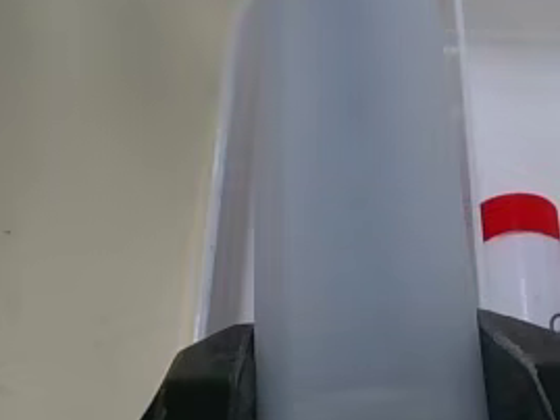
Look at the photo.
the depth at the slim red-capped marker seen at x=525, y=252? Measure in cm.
12.5 cm
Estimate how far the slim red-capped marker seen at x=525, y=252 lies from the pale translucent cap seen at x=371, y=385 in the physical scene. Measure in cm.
5.2 cm
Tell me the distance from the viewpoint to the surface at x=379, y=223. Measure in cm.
9.3 cm
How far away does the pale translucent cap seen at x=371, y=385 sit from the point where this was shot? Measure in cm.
8.3 cm
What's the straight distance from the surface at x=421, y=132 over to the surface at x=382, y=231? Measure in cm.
1.5 cm
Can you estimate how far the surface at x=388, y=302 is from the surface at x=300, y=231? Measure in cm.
1.3 cm
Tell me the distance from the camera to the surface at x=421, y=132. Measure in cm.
10.1 cm
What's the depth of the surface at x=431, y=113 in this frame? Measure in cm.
10.3 cm
